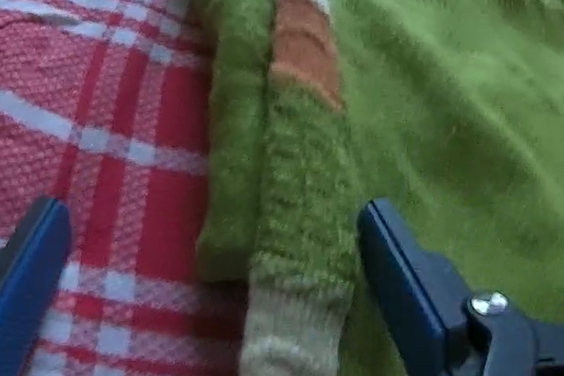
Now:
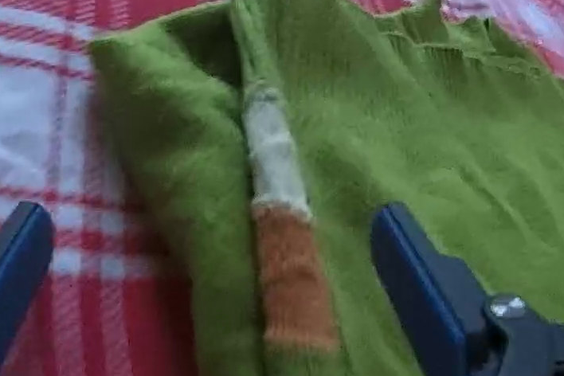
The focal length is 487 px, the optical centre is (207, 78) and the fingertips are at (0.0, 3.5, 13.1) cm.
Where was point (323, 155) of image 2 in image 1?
[356, 0]
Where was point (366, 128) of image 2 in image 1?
[408, 3]
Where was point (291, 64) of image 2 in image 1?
out of view
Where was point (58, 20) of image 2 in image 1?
out of view
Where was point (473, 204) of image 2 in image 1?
[521, 89]
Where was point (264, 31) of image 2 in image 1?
out of view
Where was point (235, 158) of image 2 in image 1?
out of view
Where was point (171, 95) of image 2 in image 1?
out of view
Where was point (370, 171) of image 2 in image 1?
[407, 27]
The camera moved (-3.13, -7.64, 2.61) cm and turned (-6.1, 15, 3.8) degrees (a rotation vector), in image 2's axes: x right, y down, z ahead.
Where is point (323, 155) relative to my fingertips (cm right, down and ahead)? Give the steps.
Match in image 1: (356, 0)
Lens distortion: small
Without the rotation = (356, 0) rotated by (6.1, -15, -3.8) degrees = (219, -55)
Disparity in y = -55 - 155 = -210 px
Pixels from centre = -55 - 78 = -133 px
Depth = (focal length × move down - pixels from centre × move ahead) / disparity = (487 × (-7.64) - (-133) × 2.61) / (-210) = (-3720.68 - (-347.13)) / (-210) = -3373.55 / (-210) = 16.1 cm
Right of the camera = (x - centre x) × depth / focal length = (323 - 207) × 16.1 / 487 = 3.8 cm
Down from the camera = (y - centre y) × depth / focal length = (155 - 78) × 16.1 / 487 = 2.5 cm
From the fingertips = (right, down, depth) - fingertips = (3.8, 2.5, 16.1) - (0.0, 3.5, 13.1) = (3.8, -1.0, 3.0) cm
Would the fingertips close on that exact spot? no
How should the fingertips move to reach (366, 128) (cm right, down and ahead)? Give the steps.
Match in image 1: (408, 3)
Lens distortion: large, but it has little effect on this depth
Without the rotation = (408, 3) rotated by (6.1, -15, -3.8) degrees = (267, -53)
Disparity in y = -53 - 128 = -181 px
Pixels from centre = -53 - 78 = -131 px
Depth = (focal length × move down - pixels from centre × move ahead) / disparity = (487 × (-7.64) - (-131) × 2.61) / (-181) = (-3720.68 - (-341.91)) / (-181) = -3378.77 / (-181) = 18.7 cm
Right of the camera ≈ 6.4 cm
Down from the camera ≈ 2.0 cm
From the fingertips = (right, down, depth) - fingertips = (6.4, 2.0, 18.7) - (0.0, 3.5, 13.1) = (6.4, -1.5, 5.6) cm
Would the fingertips close on that exact spot? no
